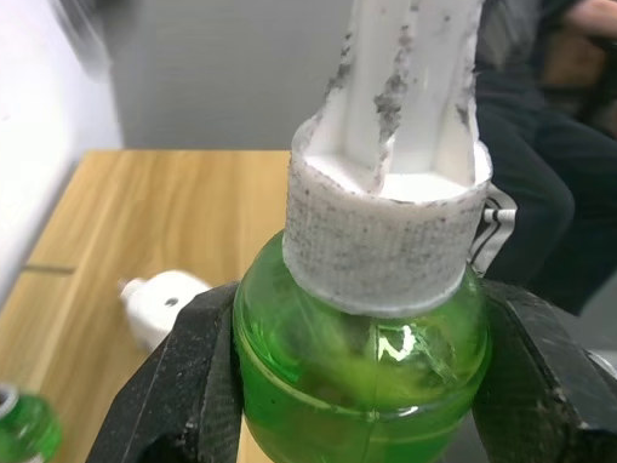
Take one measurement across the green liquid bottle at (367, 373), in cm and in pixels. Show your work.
Physical size ≈ 3.7 cm
Edges: (235, 347), (474, 395)
Size in pixels = √((474 - 235)² + (395 - 347)²) = 244 px
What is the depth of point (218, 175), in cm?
54.8
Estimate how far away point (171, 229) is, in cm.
46.4
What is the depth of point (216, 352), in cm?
6.8
